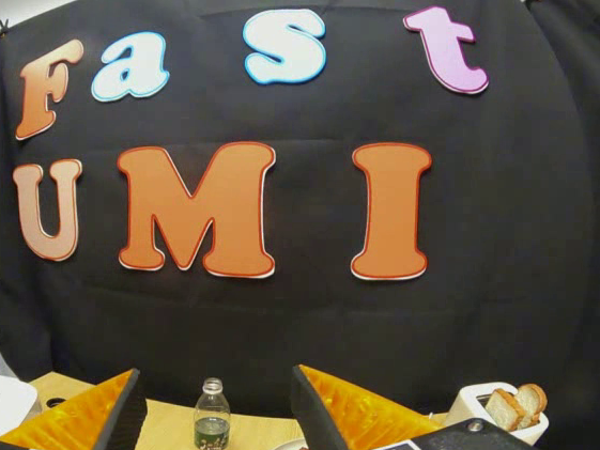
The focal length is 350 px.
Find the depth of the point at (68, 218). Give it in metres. 0.701 metres
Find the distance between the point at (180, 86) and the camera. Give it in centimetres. 68.5 centimetres
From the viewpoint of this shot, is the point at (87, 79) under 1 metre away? yes
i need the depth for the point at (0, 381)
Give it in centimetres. 34.5 centimetres
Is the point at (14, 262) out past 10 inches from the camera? yes
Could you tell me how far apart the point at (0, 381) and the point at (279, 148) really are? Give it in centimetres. 73.5 centimetres
